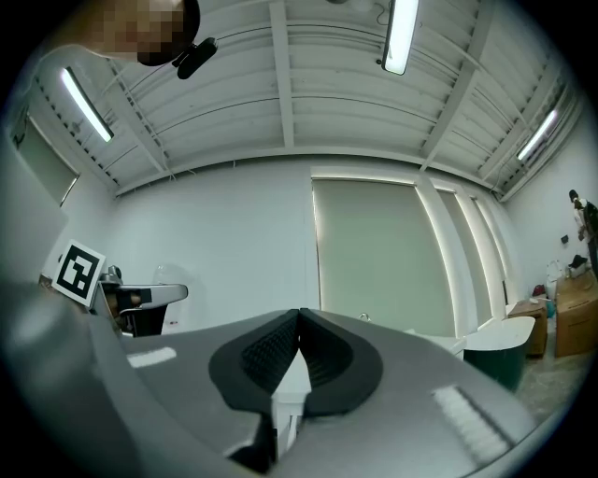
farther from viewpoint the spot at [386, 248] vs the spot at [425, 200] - the spot at [425, 200]
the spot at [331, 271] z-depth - 1.2 m
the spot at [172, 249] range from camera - 1.2 m
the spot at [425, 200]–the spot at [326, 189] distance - 1.4 m
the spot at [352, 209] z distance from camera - 1.5 m
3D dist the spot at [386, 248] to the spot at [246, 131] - 2.0 m
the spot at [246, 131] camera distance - 1.4 m
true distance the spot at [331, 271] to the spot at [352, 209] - 0.7 m
